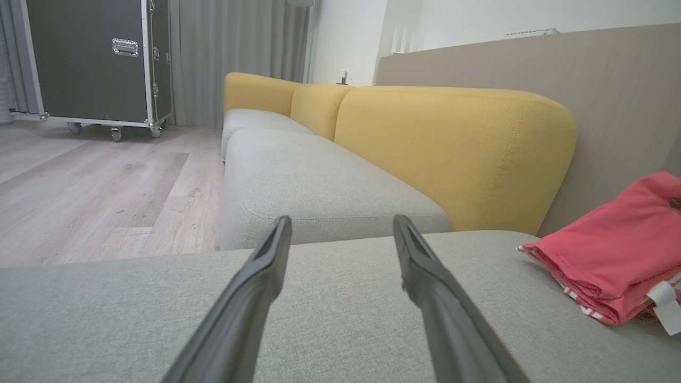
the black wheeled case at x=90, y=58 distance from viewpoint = 169 centimeters.
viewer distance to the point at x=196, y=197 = 129 centimeters.
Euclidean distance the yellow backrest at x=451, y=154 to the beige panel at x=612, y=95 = 45 centimeters.
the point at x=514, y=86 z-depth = 91 centimeters.
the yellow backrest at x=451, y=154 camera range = 76 centimeters.
